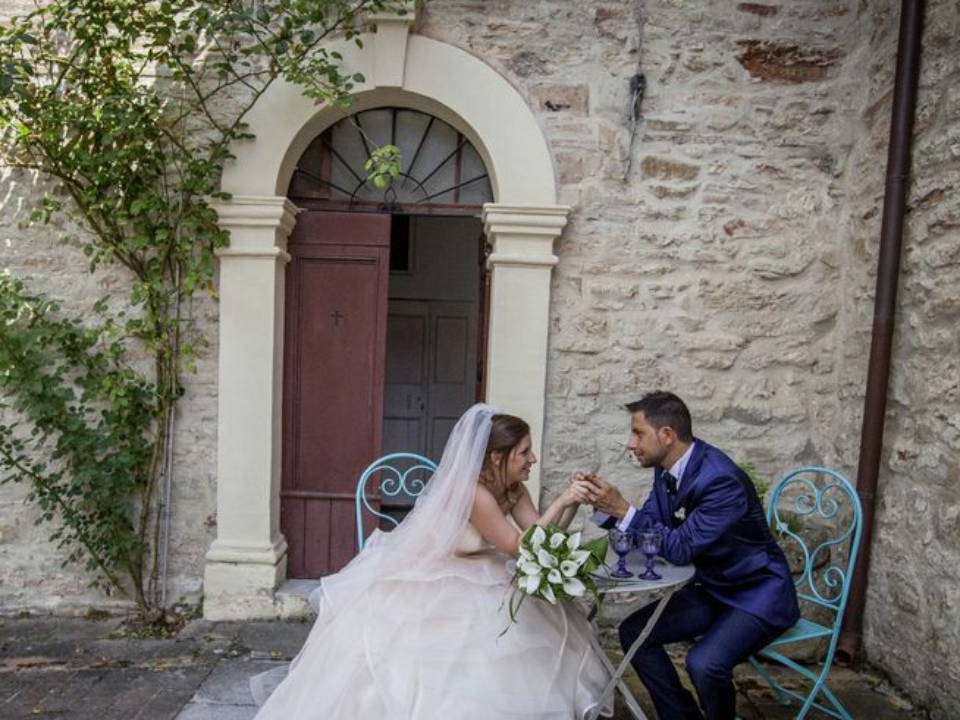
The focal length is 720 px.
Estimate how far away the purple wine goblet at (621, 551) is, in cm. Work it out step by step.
Opposite edges: (620, 530), (622, 579)
True span ≈ 17.3 cm
Span in pixels = √((622 − 620)² + (579 − 530)²) = 49 px
Distance from the camera = focal length × true span ÷ span in pixels = 720 × 17.3 ÷ 49 = 254.2 cm
